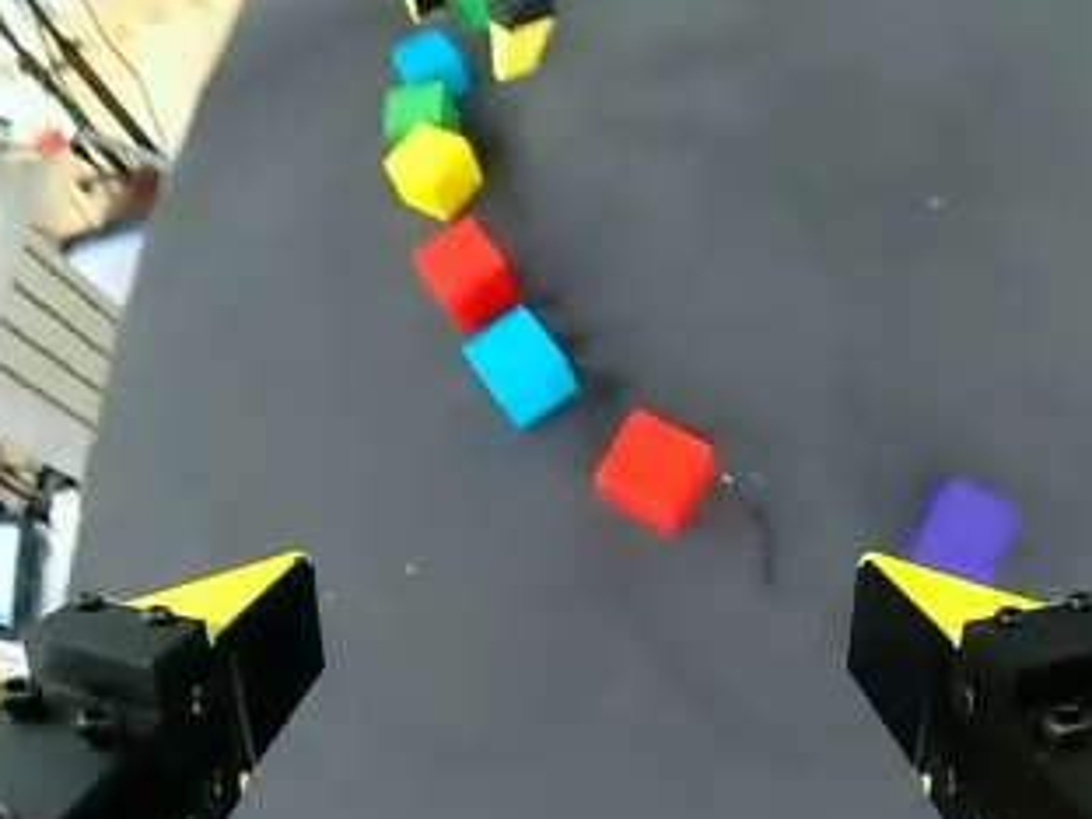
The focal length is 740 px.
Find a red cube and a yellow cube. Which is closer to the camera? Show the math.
Red cube: at (663, 470), depth ≈ 25.0 cm
Yellow cube: at (435, 166), depth ≈ 33.6 cm
Depths: 25.0 < 33.6
Answer: red cube
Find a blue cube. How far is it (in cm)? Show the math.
Location: (512, 358)
Opposite edges: (492, 328), (555, 412)
Size in pixels = √((555 - 492)² + (412 - 328)²) = 105 px
True size ≈ 4.1 cm
Depth = focal length × true size / size in pixels = 740 × 4.1 / 105 = 28.9 cm
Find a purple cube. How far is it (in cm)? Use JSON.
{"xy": [964, 540], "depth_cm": 21.9}
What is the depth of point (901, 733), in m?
0.085
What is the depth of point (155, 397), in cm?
33.4
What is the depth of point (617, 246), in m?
0.336
